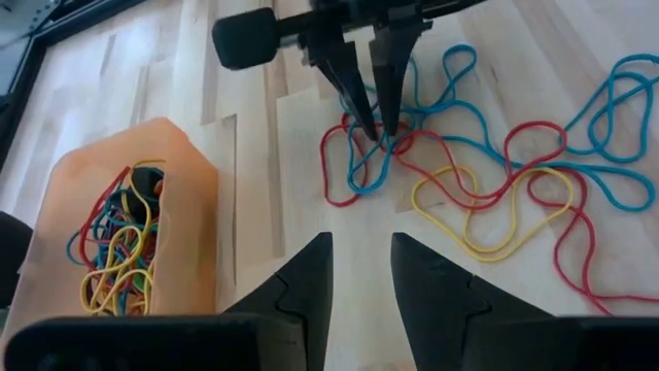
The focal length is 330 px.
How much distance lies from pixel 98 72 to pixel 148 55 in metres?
0.088

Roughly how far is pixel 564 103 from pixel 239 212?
25.7 centimetres

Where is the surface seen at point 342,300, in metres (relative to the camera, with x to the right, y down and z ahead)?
(0.007, 0.075, 0.225)

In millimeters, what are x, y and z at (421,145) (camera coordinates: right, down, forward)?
(67, -32, 251)

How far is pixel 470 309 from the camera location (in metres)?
0.060

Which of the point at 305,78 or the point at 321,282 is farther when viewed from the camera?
the point at 305,78

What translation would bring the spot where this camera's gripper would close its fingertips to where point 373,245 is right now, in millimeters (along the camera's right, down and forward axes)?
(18, 21, 124)

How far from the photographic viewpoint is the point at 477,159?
0.232 m

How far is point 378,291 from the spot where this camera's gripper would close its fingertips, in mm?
122

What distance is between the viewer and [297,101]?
311 millimetres

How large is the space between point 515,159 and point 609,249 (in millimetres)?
74

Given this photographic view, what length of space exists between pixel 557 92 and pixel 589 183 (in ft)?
0.234

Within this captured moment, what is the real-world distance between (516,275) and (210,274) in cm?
21.6

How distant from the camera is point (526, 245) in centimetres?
20.1

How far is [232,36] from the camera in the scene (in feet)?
0.642

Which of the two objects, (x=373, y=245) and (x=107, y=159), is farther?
(x=107, y=159)

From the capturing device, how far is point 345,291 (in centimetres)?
22.7

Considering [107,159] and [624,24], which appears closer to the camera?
[624,24]

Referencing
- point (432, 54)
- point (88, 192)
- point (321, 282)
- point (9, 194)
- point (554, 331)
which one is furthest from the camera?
point (9, 194)

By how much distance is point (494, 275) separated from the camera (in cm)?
20.0

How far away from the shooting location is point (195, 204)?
26.1 centimetres

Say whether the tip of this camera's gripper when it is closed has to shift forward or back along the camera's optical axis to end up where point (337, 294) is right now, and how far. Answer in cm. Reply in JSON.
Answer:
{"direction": "forward", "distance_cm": 11.9}

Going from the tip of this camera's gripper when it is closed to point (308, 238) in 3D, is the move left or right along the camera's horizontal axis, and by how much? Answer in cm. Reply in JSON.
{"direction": "left", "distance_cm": 2.8}

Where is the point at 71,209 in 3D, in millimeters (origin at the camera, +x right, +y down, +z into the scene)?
(-226, 18, 286)

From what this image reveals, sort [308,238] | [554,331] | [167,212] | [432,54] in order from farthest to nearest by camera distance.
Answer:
[432,54], [308,238], [167,212], [554,331]

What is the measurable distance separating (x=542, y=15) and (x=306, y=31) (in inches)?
7.56

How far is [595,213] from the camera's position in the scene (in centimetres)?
19.5
